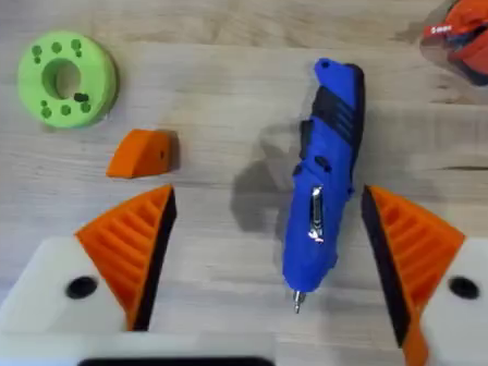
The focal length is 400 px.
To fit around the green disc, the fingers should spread 9cm.
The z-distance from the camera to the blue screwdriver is 34cm.
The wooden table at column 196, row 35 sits 38cm from the camera.
